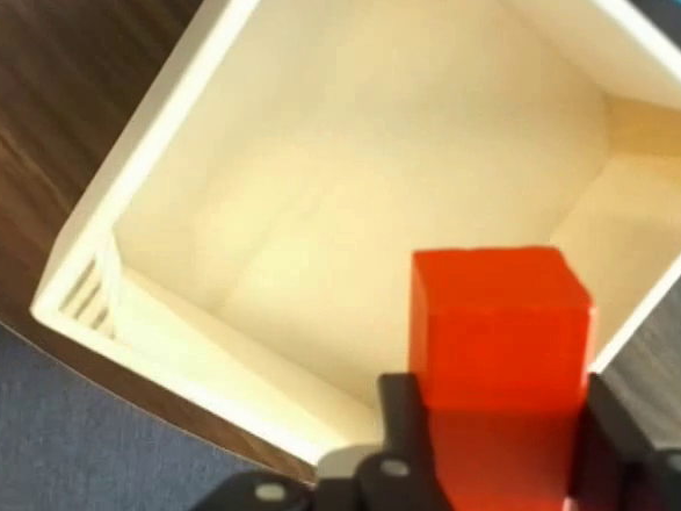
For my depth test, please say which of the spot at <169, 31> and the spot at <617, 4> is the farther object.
spot at <169, 31>
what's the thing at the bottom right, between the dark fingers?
a red rectangular block
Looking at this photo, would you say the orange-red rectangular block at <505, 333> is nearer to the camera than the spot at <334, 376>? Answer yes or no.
yes
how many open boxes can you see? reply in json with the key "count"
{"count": 1}
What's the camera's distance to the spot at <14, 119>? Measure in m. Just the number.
0.230
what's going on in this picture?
a gripper with dark fingers is holding a bright red block near the edge of an open, pale wooden box. the box is empty and sits on a dark brown wood-grain surface. there's a grey-blue textured area past the curved edge of that surface.
